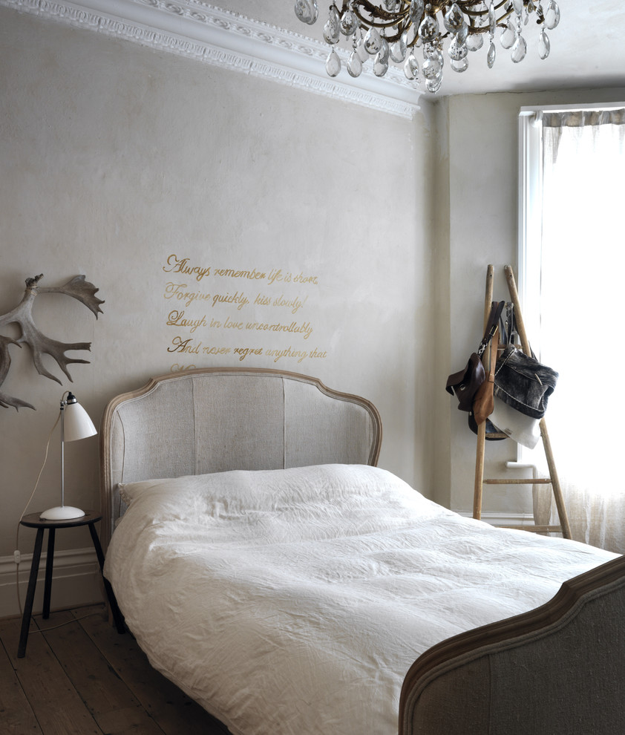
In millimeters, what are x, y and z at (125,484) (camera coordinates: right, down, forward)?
(-806, 502, 2766)

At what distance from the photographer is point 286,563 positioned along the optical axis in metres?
2.09

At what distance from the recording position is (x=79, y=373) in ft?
9.39

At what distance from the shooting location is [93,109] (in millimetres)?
2885

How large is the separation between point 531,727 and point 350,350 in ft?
8.82

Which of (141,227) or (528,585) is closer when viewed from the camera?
(528,585)

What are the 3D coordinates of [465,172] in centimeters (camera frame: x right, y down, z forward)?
(91, -116, 383)

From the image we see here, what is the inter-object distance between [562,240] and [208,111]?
207cm

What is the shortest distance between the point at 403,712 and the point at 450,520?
1.63m

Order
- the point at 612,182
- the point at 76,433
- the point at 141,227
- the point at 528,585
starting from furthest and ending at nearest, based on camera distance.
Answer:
the point at 612,182 > the point at 141,227 > the point at 76,433 > the point at 528,585

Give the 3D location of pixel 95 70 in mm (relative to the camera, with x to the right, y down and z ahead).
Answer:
(-974, -1334, 2887)

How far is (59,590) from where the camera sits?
282 centimetres

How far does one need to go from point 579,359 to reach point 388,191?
146 centimetres

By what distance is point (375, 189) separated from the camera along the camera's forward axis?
3721 millimetres

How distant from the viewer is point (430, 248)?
3947 mm

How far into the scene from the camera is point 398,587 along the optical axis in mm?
1826

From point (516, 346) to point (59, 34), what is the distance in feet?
8.95

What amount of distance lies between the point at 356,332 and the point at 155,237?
1.24 m

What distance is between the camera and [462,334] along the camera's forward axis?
3.82m

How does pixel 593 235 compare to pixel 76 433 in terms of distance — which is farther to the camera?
pixel 593 235

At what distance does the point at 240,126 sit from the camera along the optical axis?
3.28m

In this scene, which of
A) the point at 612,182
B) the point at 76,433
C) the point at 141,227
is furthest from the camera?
the point at 612,182

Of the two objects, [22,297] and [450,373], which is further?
[450,373]
